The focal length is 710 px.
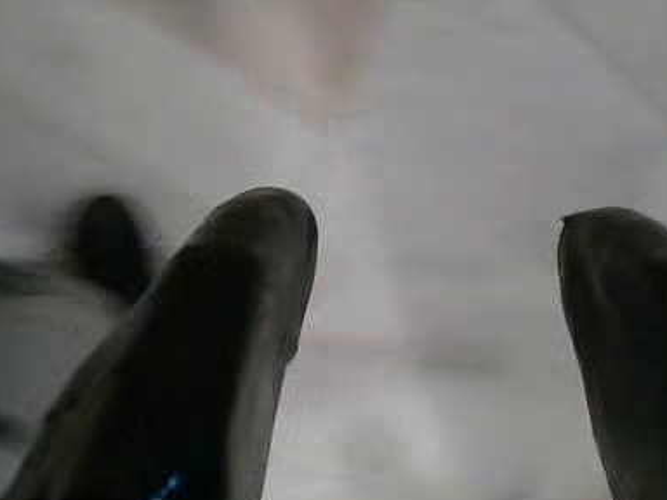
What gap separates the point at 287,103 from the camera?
69.7 centimetres

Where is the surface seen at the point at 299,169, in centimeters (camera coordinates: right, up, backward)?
(-3.5, 8.2, -70.9)

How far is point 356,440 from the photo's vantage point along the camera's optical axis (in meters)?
0.776

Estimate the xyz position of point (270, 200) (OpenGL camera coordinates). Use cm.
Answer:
(-0.8, 0.7, -9.1)

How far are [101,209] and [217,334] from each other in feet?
2.184

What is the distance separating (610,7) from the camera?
80.3 centimetres

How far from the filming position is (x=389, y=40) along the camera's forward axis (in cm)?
72.1

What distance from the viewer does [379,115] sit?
0.724 metres

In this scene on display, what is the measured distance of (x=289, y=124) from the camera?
69.9 cm

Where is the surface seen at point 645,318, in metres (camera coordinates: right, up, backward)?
(0.032, -0.007, -0.071)

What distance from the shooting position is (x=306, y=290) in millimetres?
97

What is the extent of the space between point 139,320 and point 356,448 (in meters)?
0.742

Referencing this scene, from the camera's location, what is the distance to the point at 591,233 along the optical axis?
0.299 ft

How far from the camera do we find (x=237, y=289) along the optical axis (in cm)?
7.0
